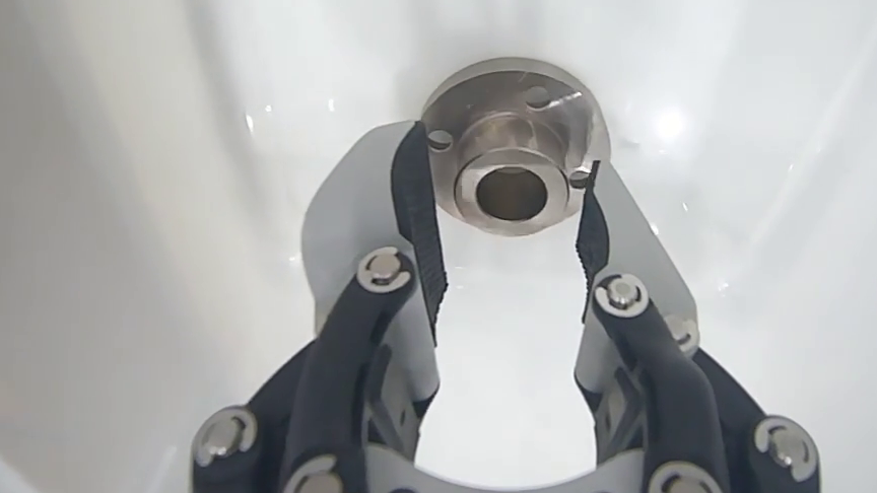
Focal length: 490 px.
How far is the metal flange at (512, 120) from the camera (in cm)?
13.8
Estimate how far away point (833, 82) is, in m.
0.13
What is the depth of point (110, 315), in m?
0.15
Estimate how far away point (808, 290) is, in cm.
18.4
